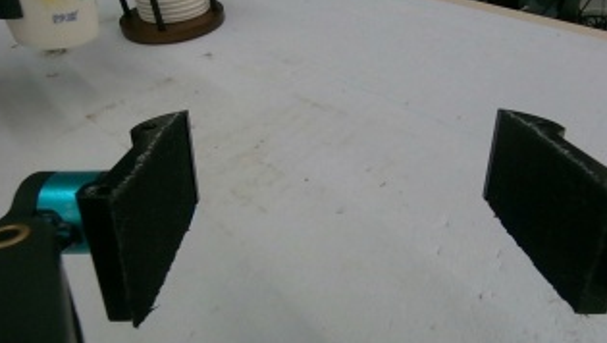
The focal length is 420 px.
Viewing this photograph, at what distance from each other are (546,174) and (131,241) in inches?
3.32

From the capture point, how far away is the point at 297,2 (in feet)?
1.529

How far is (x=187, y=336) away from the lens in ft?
0.590

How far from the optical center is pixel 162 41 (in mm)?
399

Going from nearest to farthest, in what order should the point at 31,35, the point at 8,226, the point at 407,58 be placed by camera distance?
the point at 8,226 → the point at 31,35 → the point at 407,58

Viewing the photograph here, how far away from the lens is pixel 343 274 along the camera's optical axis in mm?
198

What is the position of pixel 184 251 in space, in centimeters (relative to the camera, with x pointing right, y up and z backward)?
(-6.0, -4.0, -21.4)

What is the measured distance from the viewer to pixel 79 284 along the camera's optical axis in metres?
0.202

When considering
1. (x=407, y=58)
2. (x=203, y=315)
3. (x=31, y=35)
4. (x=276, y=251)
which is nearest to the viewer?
(x=203, y=315)

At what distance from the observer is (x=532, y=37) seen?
371mm

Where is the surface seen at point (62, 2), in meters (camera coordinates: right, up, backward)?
(-0.150, 0.105, -0.258)

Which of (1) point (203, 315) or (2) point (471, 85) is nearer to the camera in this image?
(1) point (203, 315)

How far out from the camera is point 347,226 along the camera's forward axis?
8.66 inches

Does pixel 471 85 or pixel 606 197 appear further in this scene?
pixel 471 85

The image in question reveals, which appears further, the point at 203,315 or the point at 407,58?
the point at 407,58

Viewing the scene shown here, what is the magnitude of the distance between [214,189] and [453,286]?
139 mm

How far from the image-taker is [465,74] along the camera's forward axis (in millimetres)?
330

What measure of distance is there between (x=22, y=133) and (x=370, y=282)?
26.9cm

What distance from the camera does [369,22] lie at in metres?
0.416

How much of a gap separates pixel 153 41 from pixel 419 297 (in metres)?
0.341

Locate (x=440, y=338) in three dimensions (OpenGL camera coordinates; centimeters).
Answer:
(5.6, -6.8, -17.3)

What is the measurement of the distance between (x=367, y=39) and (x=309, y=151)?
17.0 cm

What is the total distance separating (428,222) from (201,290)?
0.118 m
